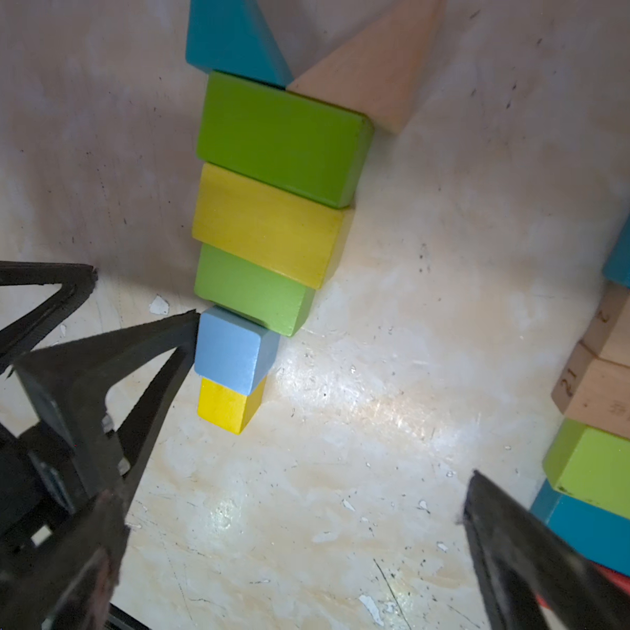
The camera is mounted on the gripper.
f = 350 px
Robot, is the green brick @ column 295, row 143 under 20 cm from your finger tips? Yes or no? Yes.
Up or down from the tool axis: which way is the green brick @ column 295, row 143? Up.
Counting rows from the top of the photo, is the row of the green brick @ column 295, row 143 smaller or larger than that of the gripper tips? Smaller.
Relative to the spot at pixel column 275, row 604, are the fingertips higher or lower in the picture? Higher.
